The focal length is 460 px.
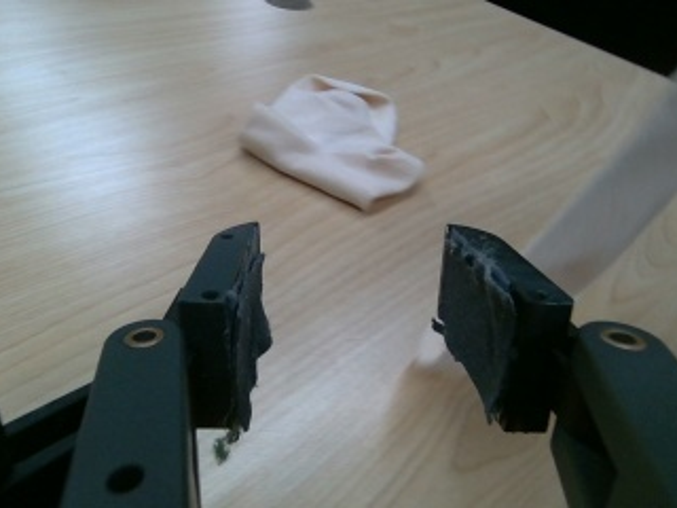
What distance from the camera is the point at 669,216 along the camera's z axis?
0.964 ft

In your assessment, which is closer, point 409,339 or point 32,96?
point 409,339

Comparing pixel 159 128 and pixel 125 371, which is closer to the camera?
pixel 125 371

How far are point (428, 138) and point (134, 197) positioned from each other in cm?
18.9

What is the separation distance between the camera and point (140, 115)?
26.7 cm

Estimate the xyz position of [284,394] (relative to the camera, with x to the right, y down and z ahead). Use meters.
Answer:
(-0.019, 0.050, 0.162)

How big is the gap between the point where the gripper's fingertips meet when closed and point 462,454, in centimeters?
8.6

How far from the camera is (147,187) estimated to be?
22.4cm

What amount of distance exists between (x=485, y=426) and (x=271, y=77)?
271mm

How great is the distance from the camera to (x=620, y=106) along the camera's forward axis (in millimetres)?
408

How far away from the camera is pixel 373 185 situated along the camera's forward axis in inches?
9.56

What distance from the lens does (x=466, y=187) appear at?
276 millimetres

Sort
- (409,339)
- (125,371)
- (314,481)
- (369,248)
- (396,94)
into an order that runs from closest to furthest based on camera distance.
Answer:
1. (125,371)
2. (314,481)
3. (409,339)
4. (369,248)
5. (396,94)

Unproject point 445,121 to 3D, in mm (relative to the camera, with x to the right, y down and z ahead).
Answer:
(75, -93, 330)

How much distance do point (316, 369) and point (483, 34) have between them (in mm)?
441

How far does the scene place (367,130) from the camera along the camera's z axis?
0.927 ft

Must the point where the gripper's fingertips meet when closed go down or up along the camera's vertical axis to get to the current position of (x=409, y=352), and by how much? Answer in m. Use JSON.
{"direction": "down", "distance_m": 0.032}

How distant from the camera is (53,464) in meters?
0.059

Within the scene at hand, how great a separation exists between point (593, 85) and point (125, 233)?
1.398ft

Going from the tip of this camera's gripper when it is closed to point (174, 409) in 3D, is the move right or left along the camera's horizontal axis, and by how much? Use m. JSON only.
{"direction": "left", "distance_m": 0.022}

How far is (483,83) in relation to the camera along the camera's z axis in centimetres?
39.1

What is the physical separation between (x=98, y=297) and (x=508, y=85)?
14.28 inches

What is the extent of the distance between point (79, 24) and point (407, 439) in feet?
1.233

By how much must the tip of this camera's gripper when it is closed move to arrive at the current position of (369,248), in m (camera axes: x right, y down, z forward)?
(0.013, -0.010, 0.109)

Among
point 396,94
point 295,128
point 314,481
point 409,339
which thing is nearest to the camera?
point 314,481

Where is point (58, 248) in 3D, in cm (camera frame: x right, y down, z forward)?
(-11.9, -0.2, 18.7)
